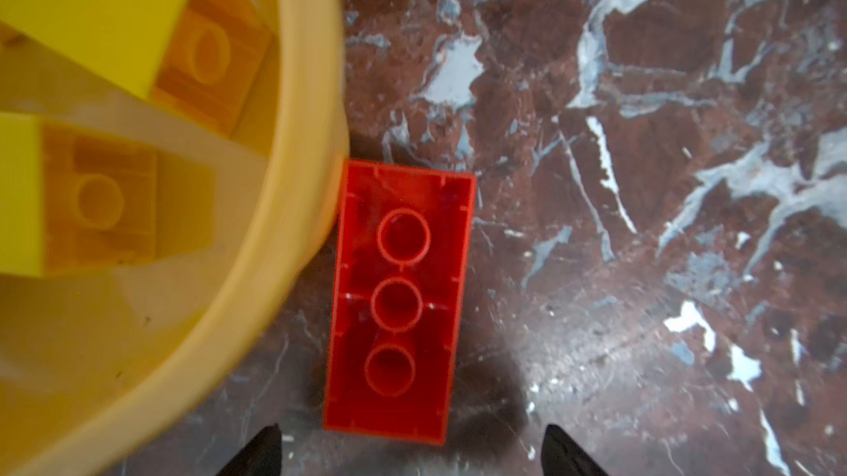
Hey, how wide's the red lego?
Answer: approx. 1.2 inches
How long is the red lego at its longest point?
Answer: approx. 2.5 inches
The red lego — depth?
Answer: approx. 3.3 inches
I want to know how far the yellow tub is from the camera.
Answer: approx. 4.0 inches
